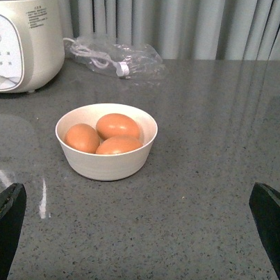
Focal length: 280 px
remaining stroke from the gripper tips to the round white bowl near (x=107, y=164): 155mm.
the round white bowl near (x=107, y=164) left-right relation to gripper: Left.
